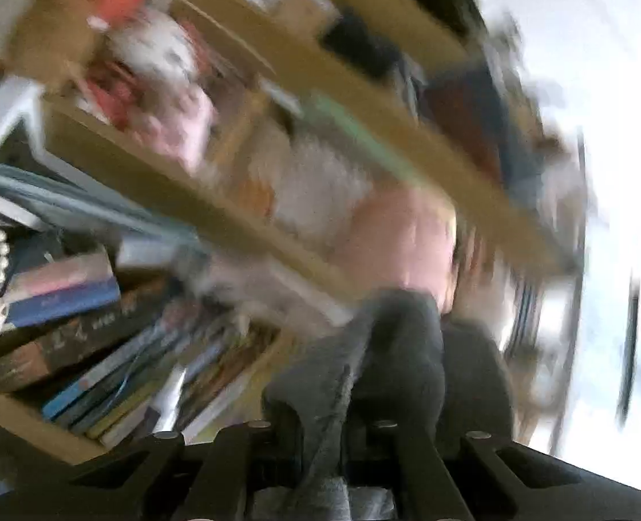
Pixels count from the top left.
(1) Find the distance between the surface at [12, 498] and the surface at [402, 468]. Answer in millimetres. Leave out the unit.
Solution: 74
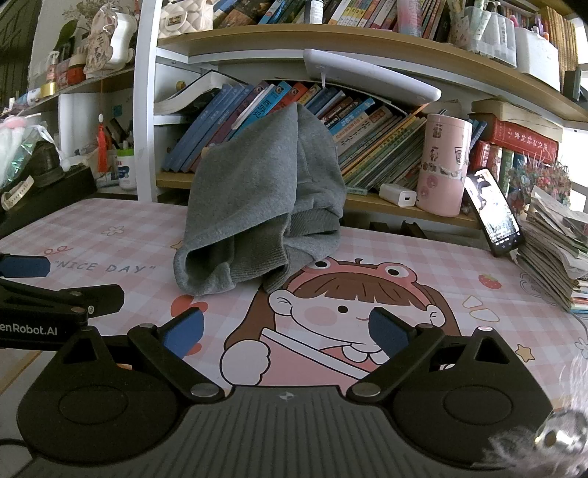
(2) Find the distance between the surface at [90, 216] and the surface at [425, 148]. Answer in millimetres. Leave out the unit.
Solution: 597
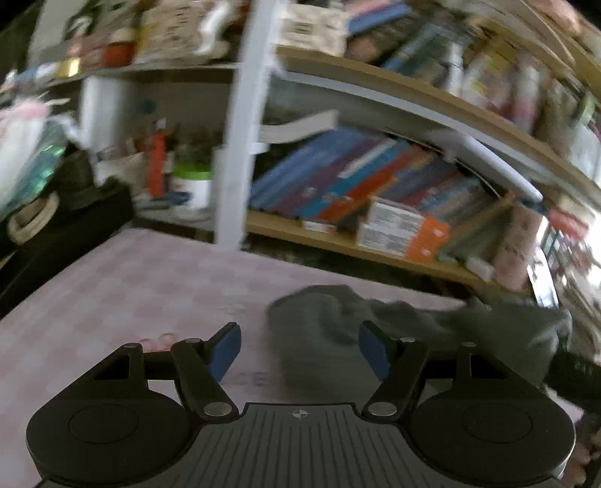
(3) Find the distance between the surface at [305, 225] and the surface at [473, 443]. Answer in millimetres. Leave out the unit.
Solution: 443
